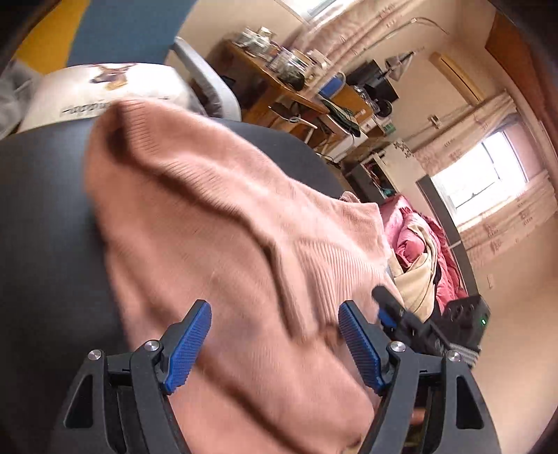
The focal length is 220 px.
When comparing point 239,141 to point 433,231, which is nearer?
point 239,141

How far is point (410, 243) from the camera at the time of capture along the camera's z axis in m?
0.840

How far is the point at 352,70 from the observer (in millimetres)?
1516

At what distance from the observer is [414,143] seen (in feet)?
6.933

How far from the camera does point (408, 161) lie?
7.008ft

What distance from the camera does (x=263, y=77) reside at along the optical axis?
74.4cm

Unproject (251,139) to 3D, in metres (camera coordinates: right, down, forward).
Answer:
(-0.052, -0.166, 0.383)

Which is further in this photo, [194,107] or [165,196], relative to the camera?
[194,107]

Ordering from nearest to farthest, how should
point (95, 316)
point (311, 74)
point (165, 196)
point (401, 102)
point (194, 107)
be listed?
point (95, 316) < point (165, 196) < point (194, 107) < point (311, 74) < point (401, 102)

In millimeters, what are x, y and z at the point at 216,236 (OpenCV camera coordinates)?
(-51, 8, 173)

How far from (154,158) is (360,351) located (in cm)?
20.1

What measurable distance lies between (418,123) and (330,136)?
4.521 feet

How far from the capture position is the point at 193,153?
0.185 metres

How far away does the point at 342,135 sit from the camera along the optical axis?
1408 mm

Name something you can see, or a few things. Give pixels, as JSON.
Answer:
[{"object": "dark table", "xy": [41, 210]}]

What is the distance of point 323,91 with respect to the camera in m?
1.405

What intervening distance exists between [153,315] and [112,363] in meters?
0.084

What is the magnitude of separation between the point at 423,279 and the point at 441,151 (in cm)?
211.3
